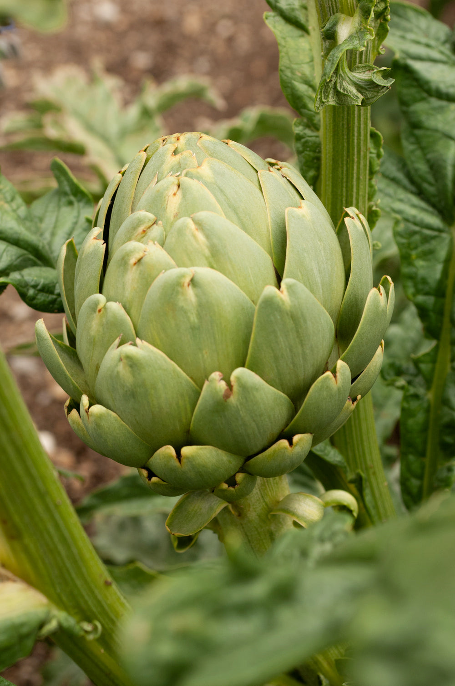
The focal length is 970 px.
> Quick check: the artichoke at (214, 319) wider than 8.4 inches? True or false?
False.
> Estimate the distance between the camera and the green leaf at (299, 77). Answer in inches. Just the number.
13.8
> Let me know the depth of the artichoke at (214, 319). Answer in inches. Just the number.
11.0
